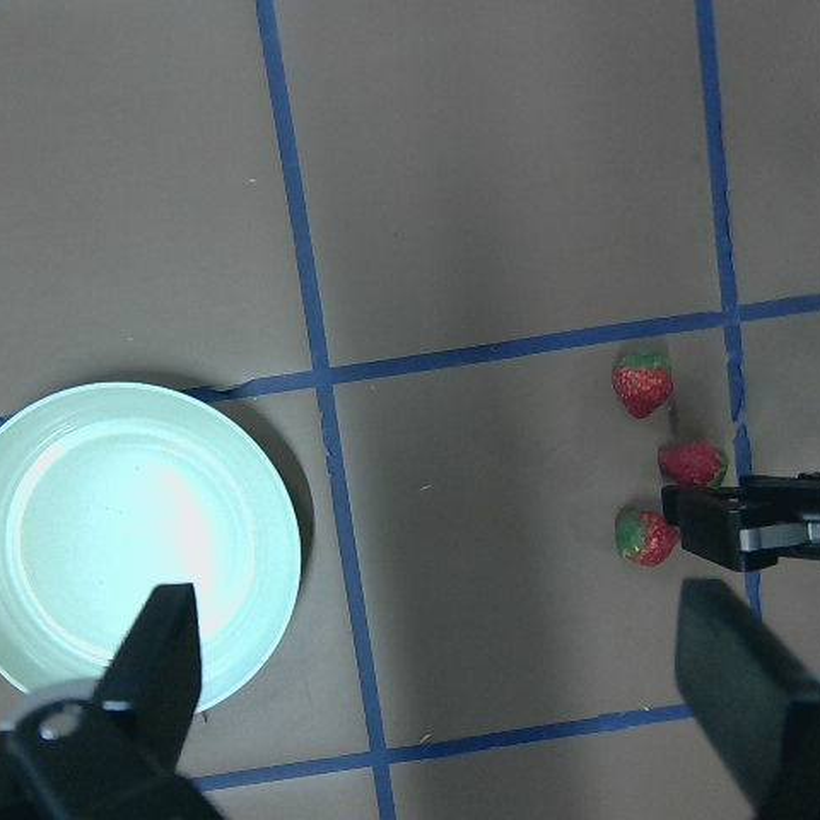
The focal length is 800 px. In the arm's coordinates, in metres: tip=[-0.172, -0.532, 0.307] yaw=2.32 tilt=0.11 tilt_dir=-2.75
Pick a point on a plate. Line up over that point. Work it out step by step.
Plate: pixel (113, 491)
Going straight down, the gripper lands at: (392, 422)
Offset right in the image ~ -0.157 m
Offset up in the image ~ -0.035 m
Image right, in the arm's axes = (cos(yaw), sin(yaw)) = (cos(2.32), sin(2.32)) = (-0.681, 0.732)
Image up, in the arm's axes = (-sin(yaw), cos(yaw)) = (-0.732, -0.681)
Move = offset right * image right + offset up * image up = -0.157 * (-0.681, 0.732) + (-0.035) * (-0.732, -0.681) = (0.133, -0.091) m
Goal = tip + move = (-0.172, -0.532) + (0.133, -0.091) = (-0.039, -0.623) m
Length of the move = sqrt(0.133**2 + (-0.091)**2) = 0.161 m
Lined up before the move (within 0.02 m)? 0.161 >= 0.02, so no
